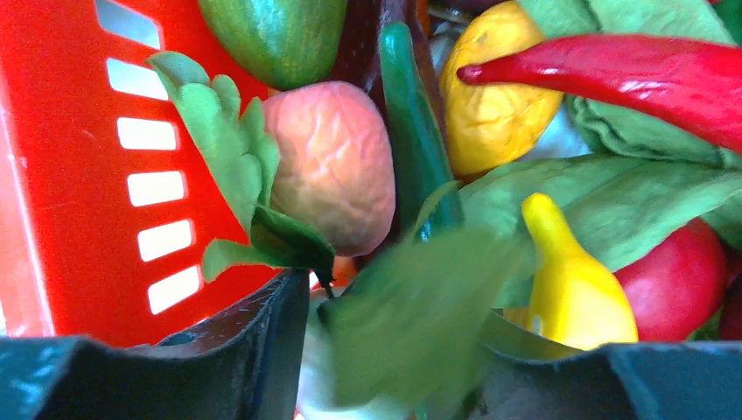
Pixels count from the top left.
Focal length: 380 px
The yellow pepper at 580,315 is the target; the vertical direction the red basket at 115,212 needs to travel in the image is down.
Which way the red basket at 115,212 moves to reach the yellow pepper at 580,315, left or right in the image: right.
